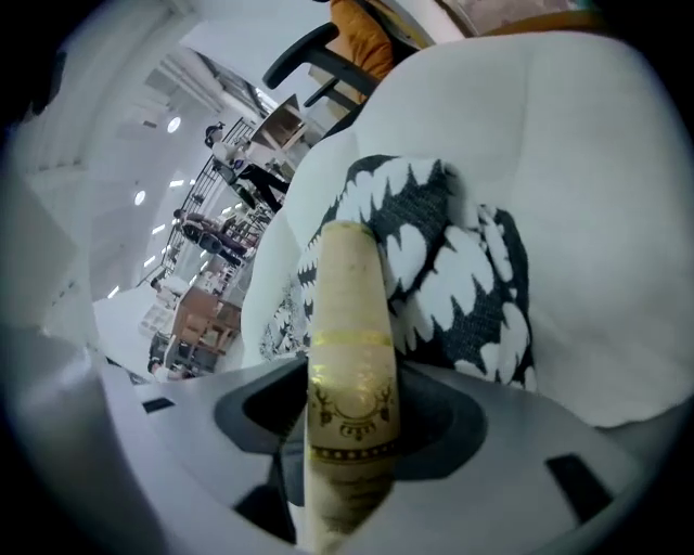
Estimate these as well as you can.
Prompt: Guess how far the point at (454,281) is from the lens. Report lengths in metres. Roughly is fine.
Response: About 0.09 metres from the camera.

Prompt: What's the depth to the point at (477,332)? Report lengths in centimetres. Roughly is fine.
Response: That's 8 centimetres.

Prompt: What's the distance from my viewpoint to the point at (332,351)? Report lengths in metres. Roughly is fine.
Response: 0.07 metres or so.

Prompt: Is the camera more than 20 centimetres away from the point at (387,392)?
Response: no

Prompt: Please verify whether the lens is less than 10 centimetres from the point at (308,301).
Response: no

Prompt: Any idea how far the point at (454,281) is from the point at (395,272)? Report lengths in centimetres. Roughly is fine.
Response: Around 4 centimetres, point to point.

